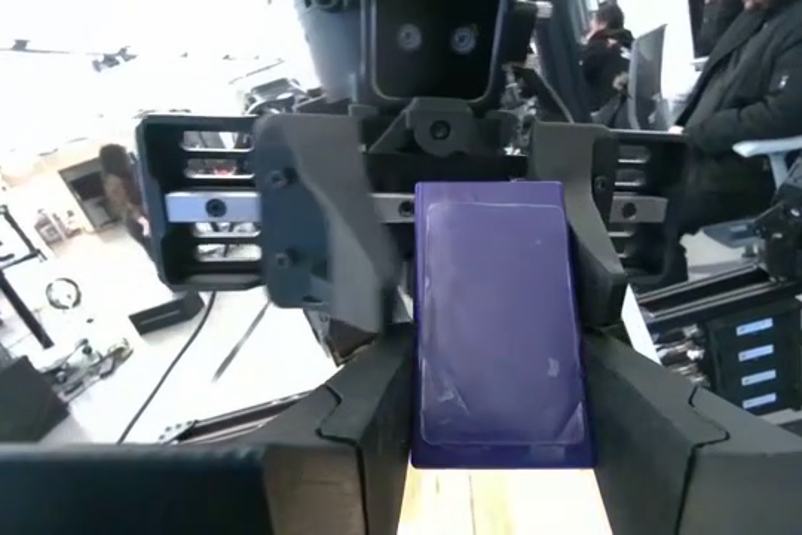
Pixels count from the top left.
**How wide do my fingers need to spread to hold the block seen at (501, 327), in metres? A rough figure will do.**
Maybe 0.03 m.

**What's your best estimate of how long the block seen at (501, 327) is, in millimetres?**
60 mm.

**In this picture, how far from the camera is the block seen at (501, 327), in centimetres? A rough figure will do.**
The camera is 10 cm from the block seen at (501, 327).

